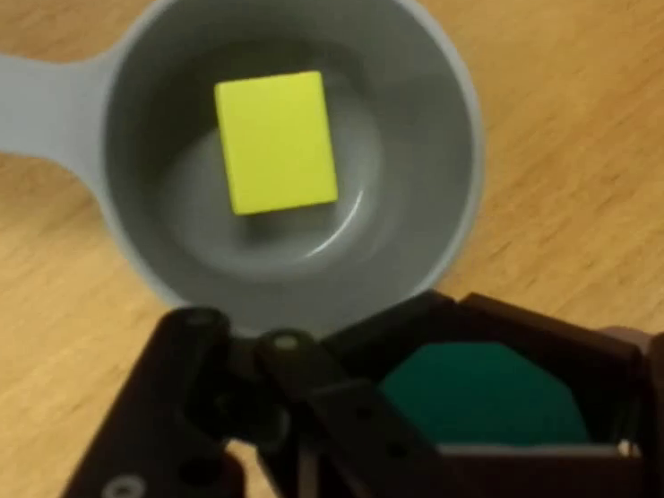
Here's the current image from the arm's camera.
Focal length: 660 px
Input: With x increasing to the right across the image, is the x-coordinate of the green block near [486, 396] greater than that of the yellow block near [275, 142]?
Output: Yes.
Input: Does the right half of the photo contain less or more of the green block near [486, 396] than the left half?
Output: More.
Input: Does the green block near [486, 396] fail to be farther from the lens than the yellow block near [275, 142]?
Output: Yes.
